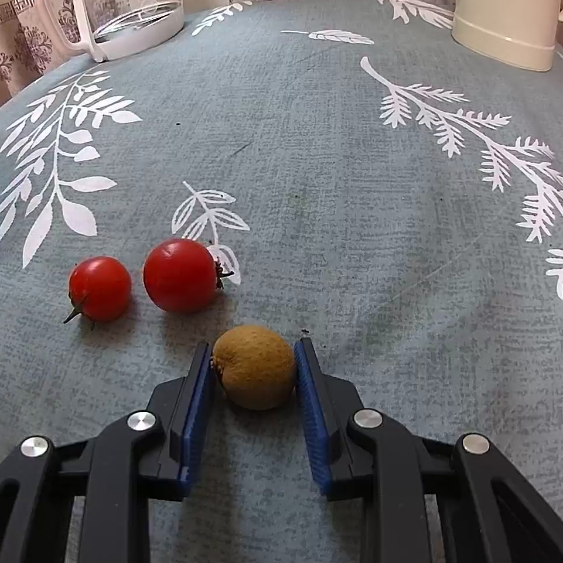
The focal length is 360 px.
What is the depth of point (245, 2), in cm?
46.6
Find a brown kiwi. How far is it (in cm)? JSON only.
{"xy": [255, 371], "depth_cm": 10.4}
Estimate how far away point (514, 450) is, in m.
0.085
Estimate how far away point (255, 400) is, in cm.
10.6
